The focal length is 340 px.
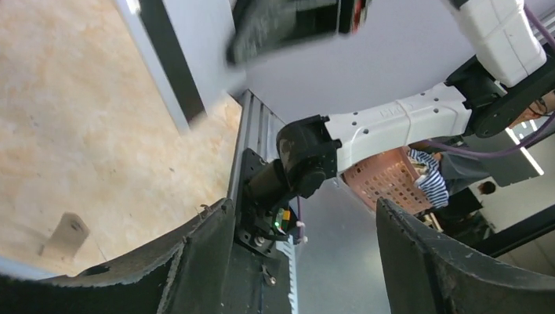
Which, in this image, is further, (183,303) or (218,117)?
(218,117)

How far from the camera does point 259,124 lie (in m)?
0.695

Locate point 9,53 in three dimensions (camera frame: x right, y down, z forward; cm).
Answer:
(-25.5, -9.9, 34.2)

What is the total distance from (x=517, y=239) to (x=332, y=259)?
4.014 m

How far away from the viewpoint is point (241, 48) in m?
0.182

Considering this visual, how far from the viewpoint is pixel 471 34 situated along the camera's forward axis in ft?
1.114

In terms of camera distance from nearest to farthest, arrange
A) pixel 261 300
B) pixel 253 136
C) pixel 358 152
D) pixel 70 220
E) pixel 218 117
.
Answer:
pixel 70 220, pixel 261 300, pixel 358 152, pixel 218 117, pixel 253 136

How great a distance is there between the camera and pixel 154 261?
80 mm

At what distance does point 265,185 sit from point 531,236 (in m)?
4.171

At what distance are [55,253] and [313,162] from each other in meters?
0.274

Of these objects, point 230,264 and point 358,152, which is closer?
point 230,264

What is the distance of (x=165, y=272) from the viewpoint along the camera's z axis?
7.8cm

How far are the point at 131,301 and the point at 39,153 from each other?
30.3 cm

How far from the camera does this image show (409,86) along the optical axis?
0.736 meters

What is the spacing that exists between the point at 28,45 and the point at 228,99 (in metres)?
0.330

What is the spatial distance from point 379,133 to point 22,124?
370 millimetres

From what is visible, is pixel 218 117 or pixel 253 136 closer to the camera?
pixel 218 117

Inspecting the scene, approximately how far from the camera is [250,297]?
38.8 cm

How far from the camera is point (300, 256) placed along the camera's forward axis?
0.516 meters

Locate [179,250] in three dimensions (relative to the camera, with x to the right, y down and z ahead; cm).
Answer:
(-2.5, 2.4, 8.8)

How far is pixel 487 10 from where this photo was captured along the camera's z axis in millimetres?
309

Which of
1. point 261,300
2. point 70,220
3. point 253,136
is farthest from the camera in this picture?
point 253,136

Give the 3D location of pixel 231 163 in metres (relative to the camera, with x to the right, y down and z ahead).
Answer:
(-0.070, 0.010, 0.532)
